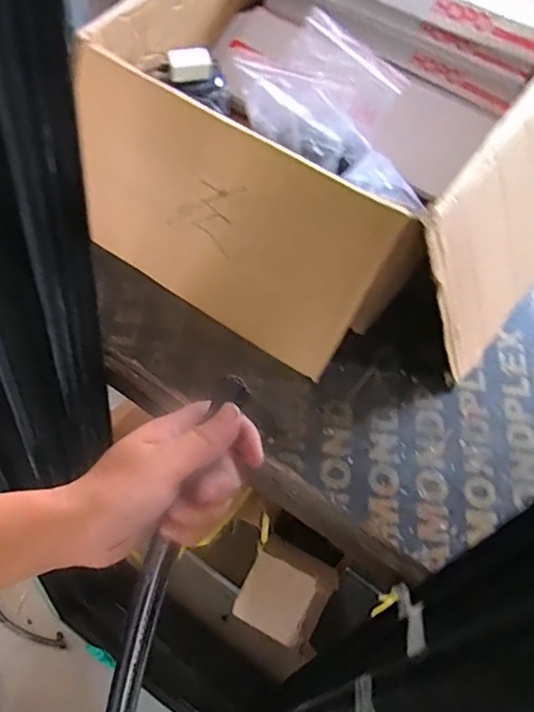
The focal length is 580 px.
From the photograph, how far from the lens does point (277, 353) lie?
680 millimetres

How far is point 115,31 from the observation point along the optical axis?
2.387 feet

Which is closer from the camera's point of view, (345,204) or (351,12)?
(345,204)

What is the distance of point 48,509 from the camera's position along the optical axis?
307 millimetres

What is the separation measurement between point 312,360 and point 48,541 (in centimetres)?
41.7

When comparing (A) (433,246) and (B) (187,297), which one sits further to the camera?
(B) (187,297)

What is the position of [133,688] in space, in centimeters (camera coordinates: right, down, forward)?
(-9.2, 23.1, 37.2)

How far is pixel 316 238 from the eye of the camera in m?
0.621

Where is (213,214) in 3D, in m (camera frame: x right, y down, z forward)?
(-0.062, -0.154, 0.664)

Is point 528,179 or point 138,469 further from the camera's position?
point 528,179

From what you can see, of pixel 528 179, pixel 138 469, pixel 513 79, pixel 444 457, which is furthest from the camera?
pixel 513 79

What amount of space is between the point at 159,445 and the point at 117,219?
0.450 metres

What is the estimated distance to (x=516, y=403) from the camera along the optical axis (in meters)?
0.725

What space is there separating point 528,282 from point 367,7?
46.0 centimetres

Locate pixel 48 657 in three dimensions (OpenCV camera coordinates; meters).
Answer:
(-0.493, 0.682, 1.201)

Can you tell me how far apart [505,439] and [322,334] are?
0.246 m

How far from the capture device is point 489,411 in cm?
70.9

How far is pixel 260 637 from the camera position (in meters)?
1.246

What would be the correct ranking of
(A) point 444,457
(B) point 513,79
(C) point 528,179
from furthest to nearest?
(B) point 513,79, (C) point 528,179, (A) point 444,457

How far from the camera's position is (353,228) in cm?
60.2

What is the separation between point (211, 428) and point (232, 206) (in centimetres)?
37.3

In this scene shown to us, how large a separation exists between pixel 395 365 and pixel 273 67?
1.259ft

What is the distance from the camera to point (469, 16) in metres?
0.843
